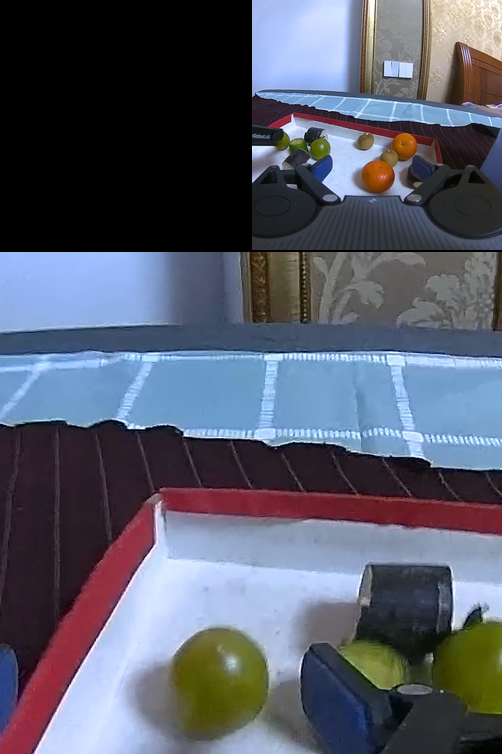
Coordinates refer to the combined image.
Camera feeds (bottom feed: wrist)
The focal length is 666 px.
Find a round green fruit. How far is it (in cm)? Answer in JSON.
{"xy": [221, 681], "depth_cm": 19.3}
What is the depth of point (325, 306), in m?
0.774
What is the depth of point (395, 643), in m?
0.208
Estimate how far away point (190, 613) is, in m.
0.256
